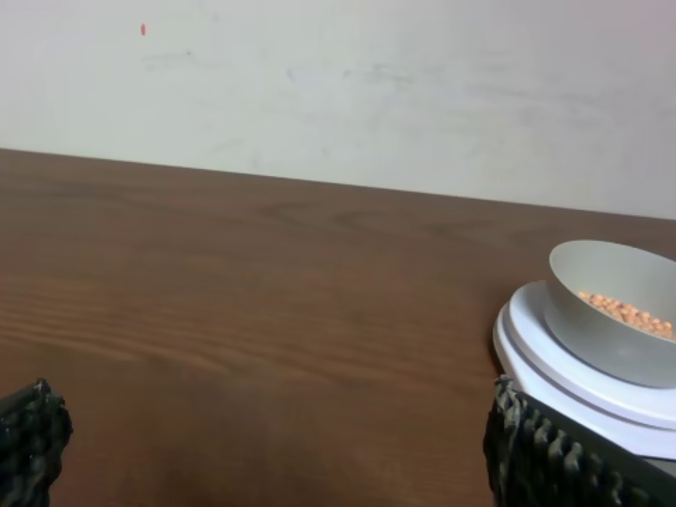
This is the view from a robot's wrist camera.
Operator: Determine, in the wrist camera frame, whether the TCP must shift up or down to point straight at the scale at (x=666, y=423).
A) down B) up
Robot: A
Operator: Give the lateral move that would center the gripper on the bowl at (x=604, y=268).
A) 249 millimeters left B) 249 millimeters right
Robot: B
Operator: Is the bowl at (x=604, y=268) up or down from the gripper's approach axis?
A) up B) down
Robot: B
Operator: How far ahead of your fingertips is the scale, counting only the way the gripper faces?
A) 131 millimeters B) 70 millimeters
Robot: A
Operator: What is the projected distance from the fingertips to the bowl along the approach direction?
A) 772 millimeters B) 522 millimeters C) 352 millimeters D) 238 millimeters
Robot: D
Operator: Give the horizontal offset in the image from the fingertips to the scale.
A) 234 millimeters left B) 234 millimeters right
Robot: B
